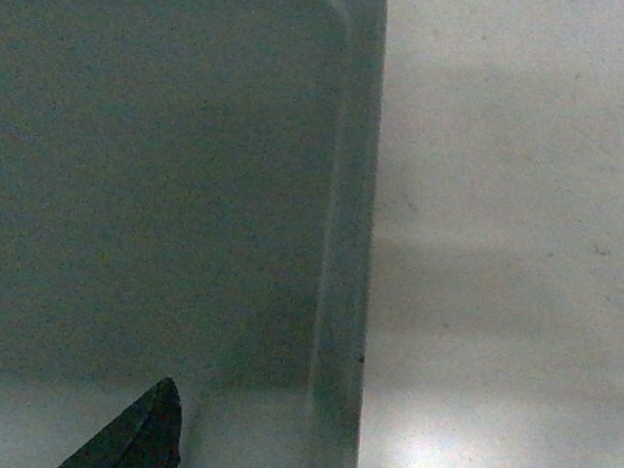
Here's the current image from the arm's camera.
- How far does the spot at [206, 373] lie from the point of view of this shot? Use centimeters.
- 11.4 centimeters from the camera.
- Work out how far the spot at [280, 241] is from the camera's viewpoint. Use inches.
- The camera is 5.0 inches from the spot at [280, 241].
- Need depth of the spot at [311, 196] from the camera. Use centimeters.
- It's 13.0 centimeters away.
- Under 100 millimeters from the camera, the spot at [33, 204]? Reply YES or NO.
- NO
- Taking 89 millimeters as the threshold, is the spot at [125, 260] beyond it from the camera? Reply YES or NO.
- YES
